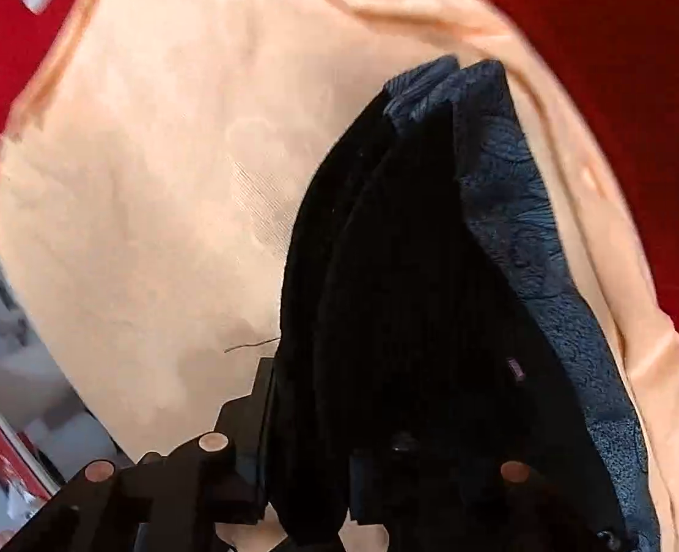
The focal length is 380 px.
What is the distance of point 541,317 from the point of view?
0.571 ft

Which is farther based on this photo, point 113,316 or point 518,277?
point 113,316

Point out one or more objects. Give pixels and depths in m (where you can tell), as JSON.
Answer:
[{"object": "pants", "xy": [406, 299]}, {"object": "peach cloth", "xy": [167, 153], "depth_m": 0.197}]

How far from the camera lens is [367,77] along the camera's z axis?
170mm

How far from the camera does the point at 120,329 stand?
0.791 ft

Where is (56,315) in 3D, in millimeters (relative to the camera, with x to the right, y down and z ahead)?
(-244, 35, 260)

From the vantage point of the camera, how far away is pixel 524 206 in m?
0.163

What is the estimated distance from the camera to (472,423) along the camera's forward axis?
0.185 metres

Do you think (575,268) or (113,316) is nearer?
(575,268)

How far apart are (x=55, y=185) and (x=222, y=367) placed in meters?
0.188

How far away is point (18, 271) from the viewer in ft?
0.878

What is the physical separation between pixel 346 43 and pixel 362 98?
1.26 inches

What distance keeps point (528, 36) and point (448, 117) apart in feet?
0.207

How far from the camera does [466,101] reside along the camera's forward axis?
0.151 meters

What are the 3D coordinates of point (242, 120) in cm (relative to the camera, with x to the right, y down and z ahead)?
(-5.1, -8.3, 18.5)

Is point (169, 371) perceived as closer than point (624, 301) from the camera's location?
No

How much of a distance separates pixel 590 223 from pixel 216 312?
21.8 centimetres

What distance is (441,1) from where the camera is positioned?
14.2 centimetres
